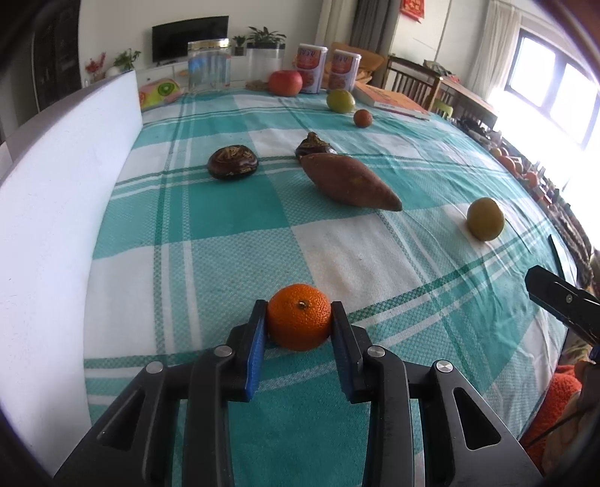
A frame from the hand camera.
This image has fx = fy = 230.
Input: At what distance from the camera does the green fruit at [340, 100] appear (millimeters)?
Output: 344 millimeters from the camera.
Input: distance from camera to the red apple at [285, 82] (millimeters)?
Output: 367 millimeters.
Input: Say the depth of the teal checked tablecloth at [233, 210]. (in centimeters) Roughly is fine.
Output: Estimated at 17 centimeters.
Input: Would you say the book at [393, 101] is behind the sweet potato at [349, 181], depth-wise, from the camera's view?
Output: Yes.
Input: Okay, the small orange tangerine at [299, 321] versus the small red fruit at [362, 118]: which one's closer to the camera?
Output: The small orange tangerine, by the look of it.
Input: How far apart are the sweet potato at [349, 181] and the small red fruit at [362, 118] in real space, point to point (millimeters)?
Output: The distance is about 223 millimeters.
